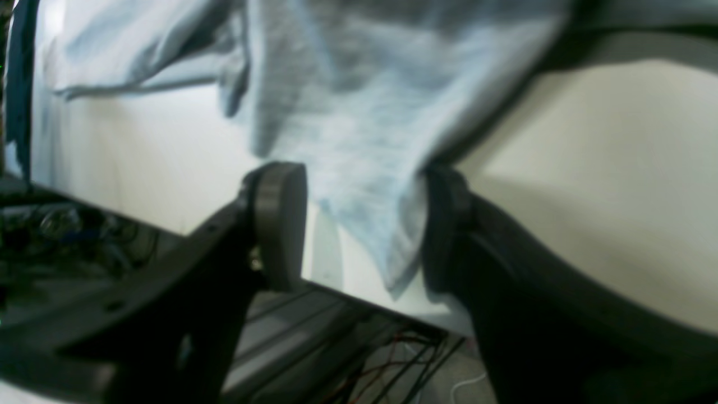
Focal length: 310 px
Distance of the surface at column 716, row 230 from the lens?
Approximately 9.3 cm
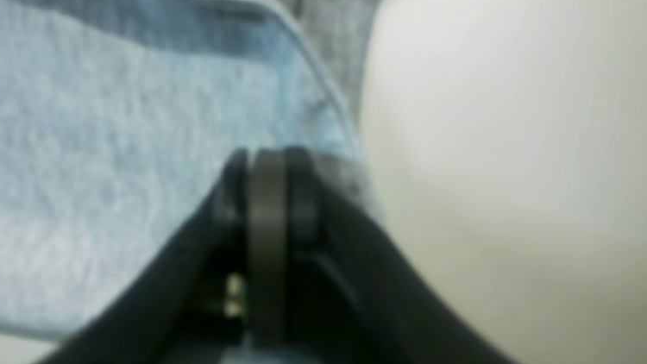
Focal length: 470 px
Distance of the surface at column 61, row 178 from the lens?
Approximately 11.9 cm
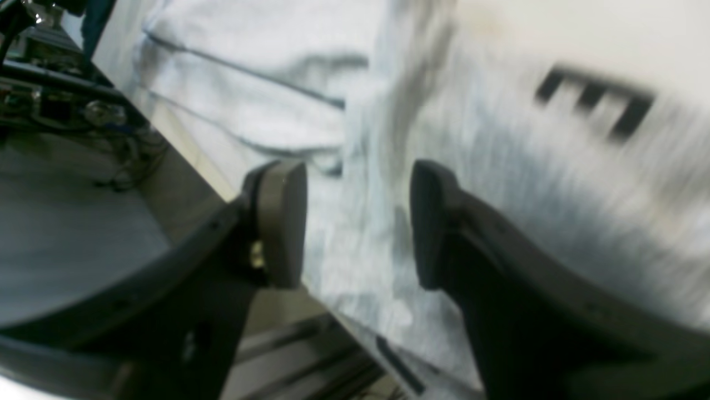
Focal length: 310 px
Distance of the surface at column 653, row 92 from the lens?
Approximately 11.7 cm
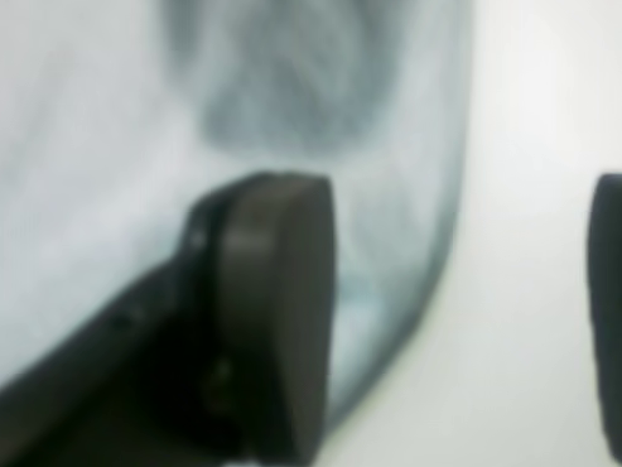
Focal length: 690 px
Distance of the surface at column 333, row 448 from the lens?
Approximately 20.0 cm
